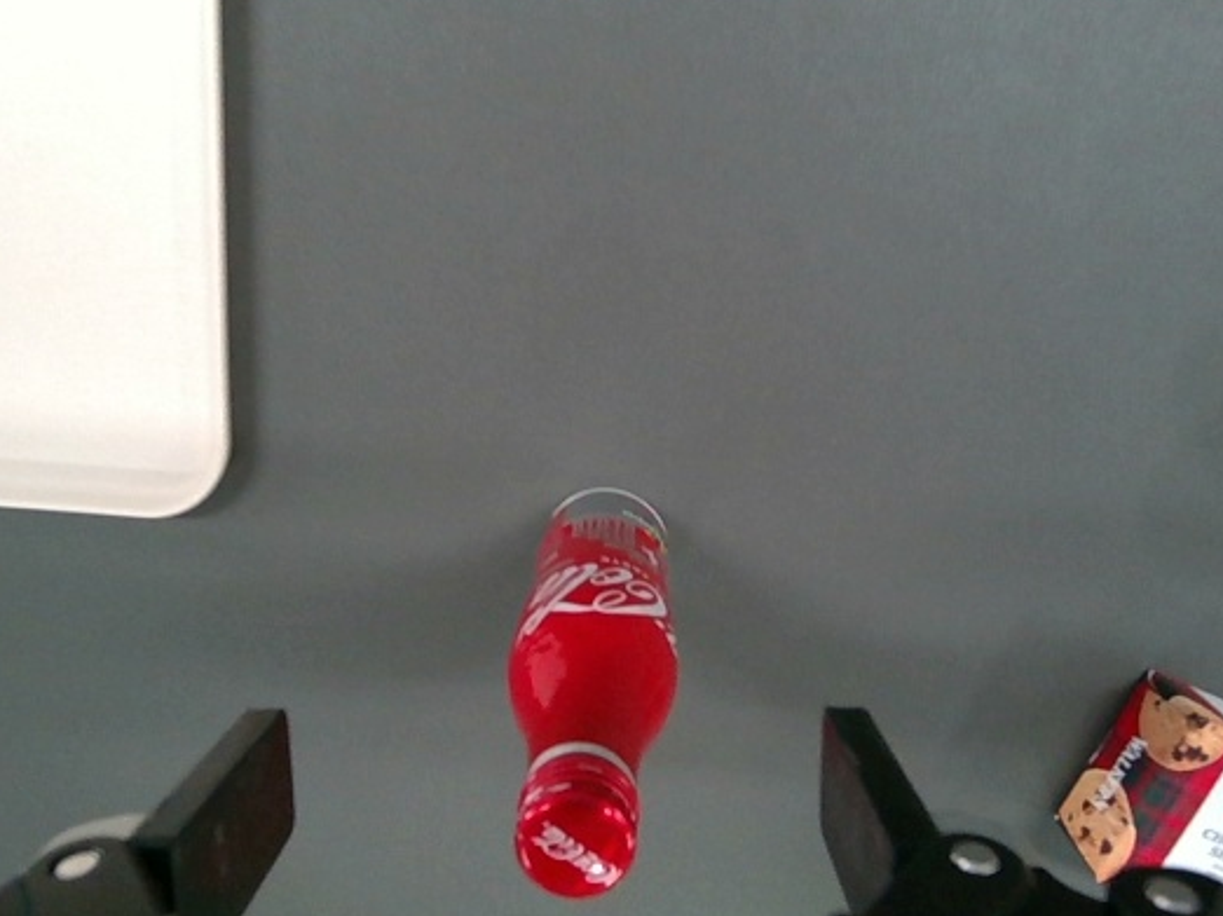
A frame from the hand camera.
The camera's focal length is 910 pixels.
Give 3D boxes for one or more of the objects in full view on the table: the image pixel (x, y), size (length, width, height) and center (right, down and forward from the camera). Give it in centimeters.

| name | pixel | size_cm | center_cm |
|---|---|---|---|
| red soda bottle | [593, 666] | [4.6, 4.2, 18.3] | [-0.5, 5.5, 29.3] |

